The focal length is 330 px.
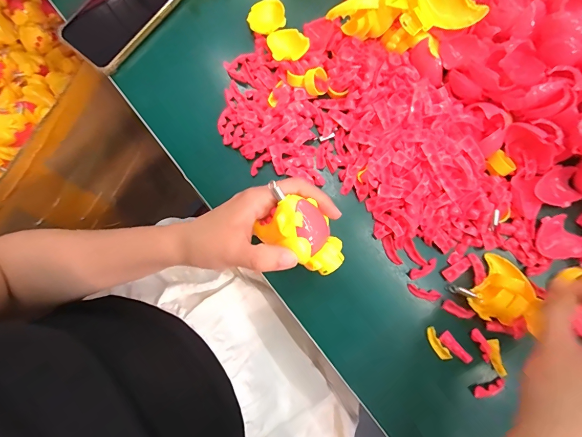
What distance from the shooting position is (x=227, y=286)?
384 mm

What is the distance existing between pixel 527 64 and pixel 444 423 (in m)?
0.351

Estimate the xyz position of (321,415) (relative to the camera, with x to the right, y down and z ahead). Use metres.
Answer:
(0.036, 0.229, 0.392)

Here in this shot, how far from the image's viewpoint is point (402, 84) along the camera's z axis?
0.310 m

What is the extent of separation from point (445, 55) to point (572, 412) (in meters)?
0.306

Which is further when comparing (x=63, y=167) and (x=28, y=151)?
(x=63, y=167)

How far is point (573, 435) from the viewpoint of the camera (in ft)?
0.624

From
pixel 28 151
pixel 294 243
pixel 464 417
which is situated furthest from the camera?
pixel 28 151

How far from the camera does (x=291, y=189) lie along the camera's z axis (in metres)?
0.260

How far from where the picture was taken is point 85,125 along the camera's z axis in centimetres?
44.4

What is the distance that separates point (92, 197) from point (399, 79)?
1.521 ft

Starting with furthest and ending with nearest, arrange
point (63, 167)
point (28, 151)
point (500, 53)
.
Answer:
point (63, 167)
point (28, 151)
point (500, 53)

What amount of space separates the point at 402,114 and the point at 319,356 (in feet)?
0.959

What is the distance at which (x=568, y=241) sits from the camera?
0.995 ft

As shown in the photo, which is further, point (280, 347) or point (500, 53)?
point (280, 347)

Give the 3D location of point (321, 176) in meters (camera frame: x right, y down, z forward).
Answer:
(0.030, -0.042, 0.331)

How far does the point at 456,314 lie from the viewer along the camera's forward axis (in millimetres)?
306

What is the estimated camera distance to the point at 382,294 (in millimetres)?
313

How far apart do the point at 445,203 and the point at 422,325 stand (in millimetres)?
113

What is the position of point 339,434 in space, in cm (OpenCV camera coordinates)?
(5.9, 26.1, 40.8)

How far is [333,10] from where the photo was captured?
306 mm

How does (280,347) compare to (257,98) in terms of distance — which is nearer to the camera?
(257,98)

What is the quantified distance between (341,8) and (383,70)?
0.067m
